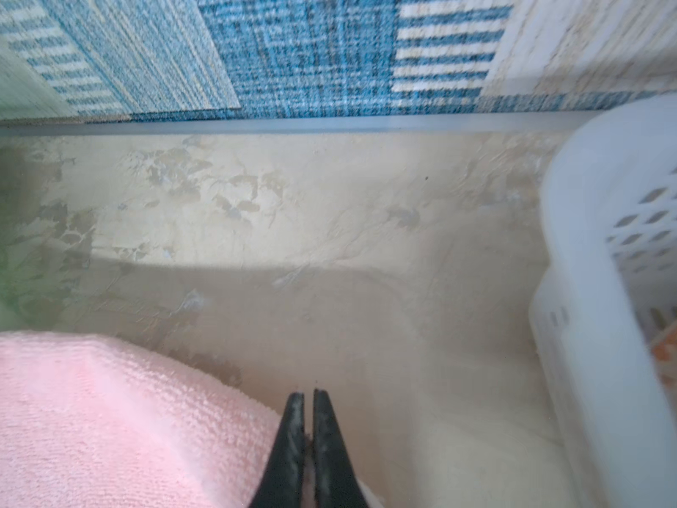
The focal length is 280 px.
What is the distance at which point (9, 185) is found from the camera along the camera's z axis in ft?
0.836

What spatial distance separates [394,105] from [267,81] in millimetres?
114

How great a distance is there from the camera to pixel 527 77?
0.229m

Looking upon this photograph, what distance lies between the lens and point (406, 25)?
20.0 centimetres

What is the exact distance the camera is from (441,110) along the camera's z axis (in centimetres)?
25.8

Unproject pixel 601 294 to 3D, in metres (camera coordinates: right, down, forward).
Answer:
(0.067, 0.010, 0.082)

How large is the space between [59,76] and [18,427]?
28.8 centimetres

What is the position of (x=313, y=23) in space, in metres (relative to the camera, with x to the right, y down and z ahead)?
(-0.018, -0.153, 0.200)

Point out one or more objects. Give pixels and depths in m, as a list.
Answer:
- pink towel (59, 418): 0.154 m

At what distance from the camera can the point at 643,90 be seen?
23.2 centimetres

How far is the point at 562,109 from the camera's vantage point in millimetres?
249

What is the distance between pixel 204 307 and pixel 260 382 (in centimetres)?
6.6

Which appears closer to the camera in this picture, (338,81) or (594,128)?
(594,128)

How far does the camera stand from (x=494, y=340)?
7.03 inches

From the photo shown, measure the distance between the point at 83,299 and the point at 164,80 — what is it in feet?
0.636

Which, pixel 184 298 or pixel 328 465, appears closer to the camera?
pixel 328 465

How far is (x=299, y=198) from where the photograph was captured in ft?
0.722

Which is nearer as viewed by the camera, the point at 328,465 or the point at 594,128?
the point at 328,465
